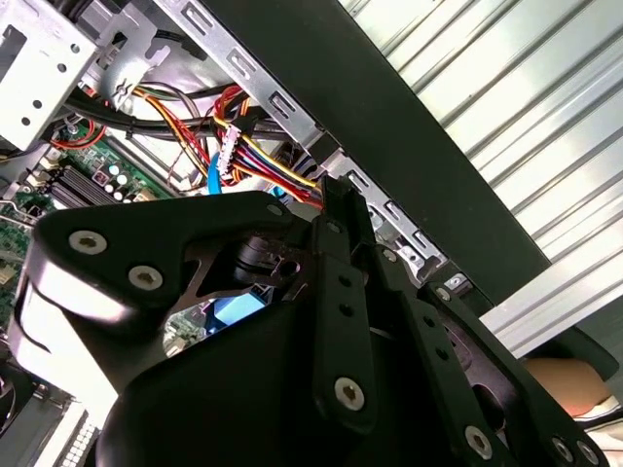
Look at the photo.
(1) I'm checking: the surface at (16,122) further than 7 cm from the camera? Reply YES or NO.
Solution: YES
